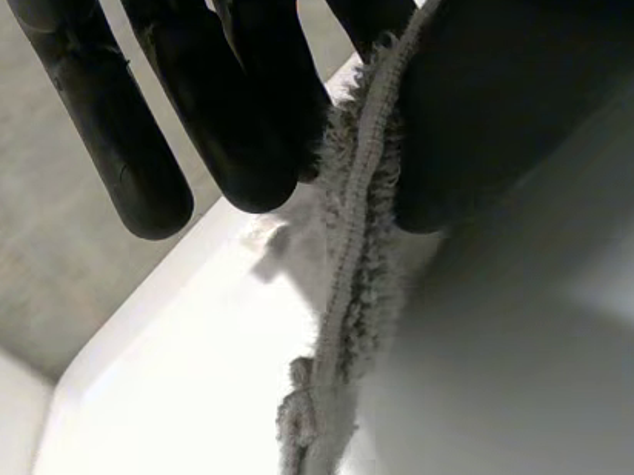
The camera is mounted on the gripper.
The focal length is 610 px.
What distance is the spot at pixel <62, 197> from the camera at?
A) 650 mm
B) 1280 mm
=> A
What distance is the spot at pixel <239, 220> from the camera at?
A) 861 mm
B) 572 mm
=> B
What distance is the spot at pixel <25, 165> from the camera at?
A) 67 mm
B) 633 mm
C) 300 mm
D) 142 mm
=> B
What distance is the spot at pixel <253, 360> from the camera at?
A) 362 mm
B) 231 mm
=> A
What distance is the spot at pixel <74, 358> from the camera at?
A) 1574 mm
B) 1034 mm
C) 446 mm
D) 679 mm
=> D
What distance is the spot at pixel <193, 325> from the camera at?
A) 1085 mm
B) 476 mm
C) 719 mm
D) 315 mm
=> B
